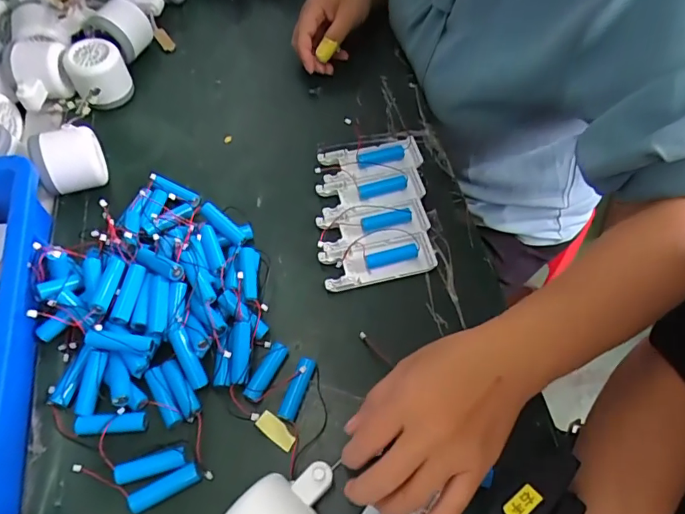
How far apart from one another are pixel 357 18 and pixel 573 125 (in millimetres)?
271

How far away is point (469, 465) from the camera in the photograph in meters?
0.288

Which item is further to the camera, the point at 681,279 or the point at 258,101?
the point at 258,101

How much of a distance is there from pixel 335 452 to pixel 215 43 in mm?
499

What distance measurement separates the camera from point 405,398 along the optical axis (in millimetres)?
298

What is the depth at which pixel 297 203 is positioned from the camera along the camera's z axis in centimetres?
49.9

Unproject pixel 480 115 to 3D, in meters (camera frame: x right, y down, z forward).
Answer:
(0.140, -0.144, 0.493)

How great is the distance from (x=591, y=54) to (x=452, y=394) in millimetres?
291

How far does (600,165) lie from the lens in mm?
377

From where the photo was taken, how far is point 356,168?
1.644 ft

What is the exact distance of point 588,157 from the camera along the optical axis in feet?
1.274

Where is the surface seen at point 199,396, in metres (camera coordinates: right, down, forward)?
(-0.116, 0.113, 0.400)

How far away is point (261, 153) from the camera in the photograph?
54.2 centimetres

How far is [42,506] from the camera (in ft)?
1.170

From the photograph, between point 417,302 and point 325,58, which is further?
point 325,58

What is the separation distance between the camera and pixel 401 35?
23.36 inches

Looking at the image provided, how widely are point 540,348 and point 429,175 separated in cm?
25.1

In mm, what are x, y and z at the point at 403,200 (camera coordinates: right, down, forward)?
(62, -57, 492)

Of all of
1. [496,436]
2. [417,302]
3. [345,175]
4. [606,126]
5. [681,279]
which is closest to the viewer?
[496,436]

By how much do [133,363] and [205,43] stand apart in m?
0.411

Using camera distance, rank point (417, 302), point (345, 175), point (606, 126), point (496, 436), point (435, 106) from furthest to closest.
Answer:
point (435, 106) > point (345, 175) > point (417, 302) > point (606, 126) > point (496, 436)

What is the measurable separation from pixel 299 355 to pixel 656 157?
0.315m

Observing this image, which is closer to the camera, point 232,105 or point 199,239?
point 199,239
